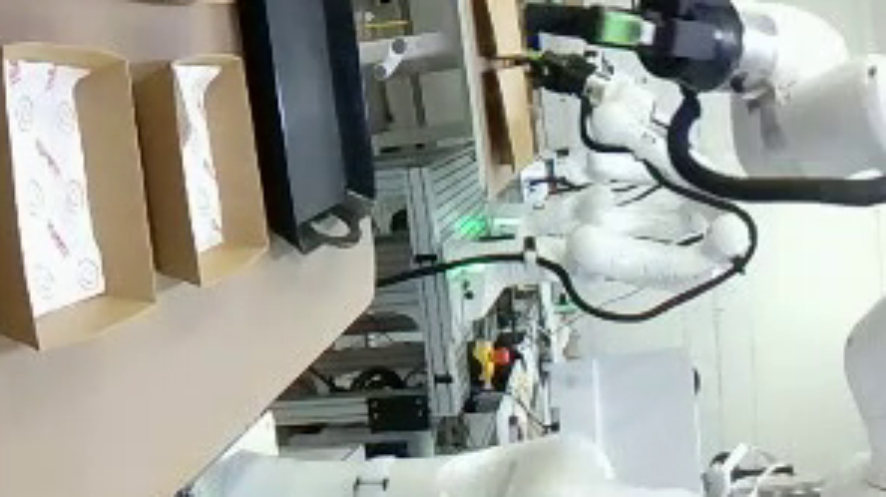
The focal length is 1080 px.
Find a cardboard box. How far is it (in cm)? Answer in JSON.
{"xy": [103, 100], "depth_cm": 62.3}
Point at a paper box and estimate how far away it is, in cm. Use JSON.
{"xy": [178, 172], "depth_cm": 67.3}
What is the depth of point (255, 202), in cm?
84.3
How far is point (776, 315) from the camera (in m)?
3.91
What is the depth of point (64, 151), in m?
0.58
